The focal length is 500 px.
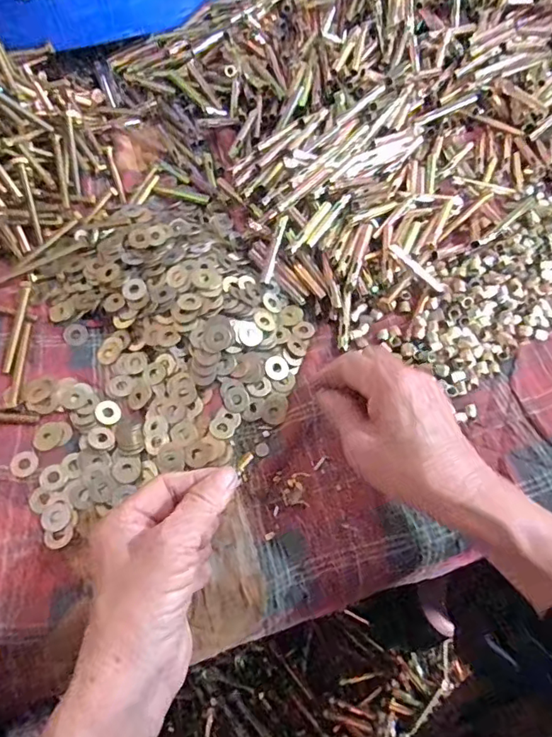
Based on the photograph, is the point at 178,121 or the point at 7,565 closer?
the point at 7,565

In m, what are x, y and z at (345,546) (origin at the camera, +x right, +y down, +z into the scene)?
(0.048, 0.123, 0.348)

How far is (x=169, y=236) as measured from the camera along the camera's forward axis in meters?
0.46

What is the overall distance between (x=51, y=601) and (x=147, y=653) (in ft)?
0.41

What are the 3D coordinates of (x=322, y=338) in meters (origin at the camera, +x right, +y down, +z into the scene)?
(0.040, -0.026, 0.428)

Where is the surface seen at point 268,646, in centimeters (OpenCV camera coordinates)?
(-0.9, 32.9, 59.3)

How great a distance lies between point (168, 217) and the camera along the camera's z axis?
49.1 cm

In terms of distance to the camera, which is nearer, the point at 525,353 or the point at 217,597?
the point at 217,597

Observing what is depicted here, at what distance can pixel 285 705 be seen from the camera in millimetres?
561

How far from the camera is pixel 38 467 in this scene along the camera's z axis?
36.9cm

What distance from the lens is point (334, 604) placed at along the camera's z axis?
1.205ft

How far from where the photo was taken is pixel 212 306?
15.81 inches

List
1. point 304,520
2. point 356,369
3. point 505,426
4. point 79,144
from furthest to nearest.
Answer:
point 79,144 > point 505,426 > point 304,520 > point 356,369

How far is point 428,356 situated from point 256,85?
363 millimetres

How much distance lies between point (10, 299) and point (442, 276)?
1.276 feet

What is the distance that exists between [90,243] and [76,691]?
14.13 inches

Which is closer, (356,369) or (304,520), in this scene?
(356,369)

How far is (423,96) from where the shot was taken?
1.833 ft

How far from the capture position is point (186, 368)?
0.40 m

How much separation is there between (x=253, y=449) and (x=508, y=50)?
0.55 m

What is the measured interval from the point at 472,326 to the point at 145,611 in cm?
33.5

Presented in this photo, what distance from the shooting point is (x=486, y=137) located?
0.57 meters

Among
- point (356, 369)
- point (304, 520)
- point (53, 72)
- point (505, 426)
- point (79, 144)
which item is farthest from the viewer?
point (53, 72)
